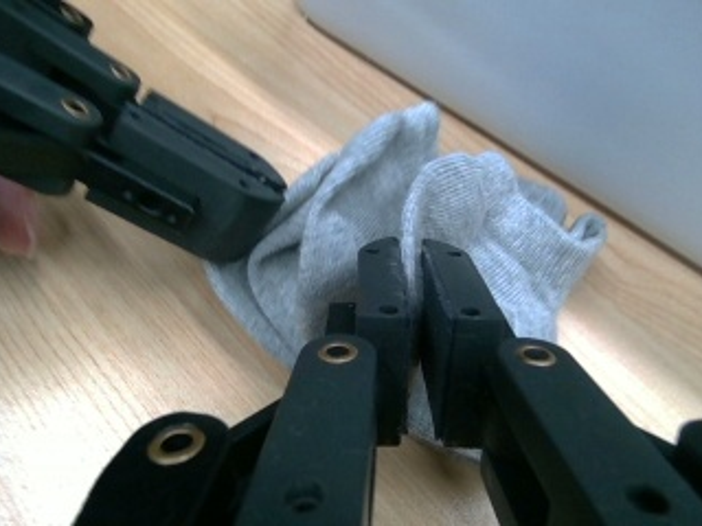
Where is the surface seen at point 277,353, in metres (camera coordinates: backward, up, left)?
(-0.119, -0.023, 0.018)

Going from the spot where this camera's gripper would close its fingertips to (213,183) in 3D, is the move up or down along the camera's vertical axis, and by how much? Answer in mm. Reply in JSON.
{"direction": "up", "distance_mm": 25}

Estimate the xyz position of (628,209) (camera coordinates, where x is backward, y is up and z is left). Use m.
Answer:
(-0.155, 0.018, -0.093)

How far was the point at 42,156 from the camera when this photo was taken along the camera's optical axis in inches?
3.75

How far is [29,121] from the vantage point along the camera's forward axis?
0.092 metres

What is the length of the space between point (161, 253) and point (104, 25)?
0.124 metres

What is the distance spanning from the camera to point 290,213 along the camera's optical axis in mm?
119

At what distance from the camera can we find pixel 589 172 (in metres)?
0.157

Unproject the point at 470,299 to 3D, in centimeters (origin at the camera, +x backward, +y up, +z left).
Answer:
(-7.8, -0.6, -2.0)

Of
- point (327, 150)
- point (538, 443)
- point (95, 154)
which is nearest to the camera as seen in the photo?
point (538, 443)

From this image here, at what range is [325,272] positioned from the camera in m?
0.102

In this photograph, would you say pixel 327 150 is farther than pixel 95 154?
Yes

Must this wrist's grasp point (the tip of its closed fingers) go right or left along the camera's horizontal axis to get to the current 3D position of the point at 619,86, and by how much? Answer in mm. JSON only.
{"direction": "right", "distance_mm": 63}

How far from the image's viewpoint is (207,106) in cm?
18.4

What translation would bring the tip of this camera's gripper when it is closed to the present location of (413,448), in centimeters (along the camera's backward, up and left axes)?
(-1.0, -4.1, -0.3)

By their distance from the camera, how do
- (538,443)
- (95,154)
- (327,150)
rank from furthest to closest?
(327,150), (95,154), (538,443)

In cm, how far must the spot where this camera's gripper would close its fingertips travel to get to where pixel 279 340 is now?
3.4

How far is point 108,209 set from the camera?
11.1cm

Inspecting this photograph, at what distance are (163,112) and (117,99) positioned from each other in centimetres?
1.2

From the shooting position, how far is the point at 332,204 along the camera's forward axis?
10.6cm

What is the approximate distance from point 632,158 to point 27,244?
0.578ft

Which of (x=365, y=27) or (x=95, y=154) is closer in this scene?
(x=95, y=154)

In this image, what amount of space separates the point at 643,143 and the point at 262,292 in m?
0.118

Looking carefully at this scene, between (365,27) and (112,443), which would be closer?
(112,443)

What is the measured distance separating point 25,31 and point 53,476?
103 mm

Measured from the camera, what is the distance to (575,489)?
0.154ft

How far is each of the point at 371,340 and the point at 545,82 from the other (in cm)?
11.5
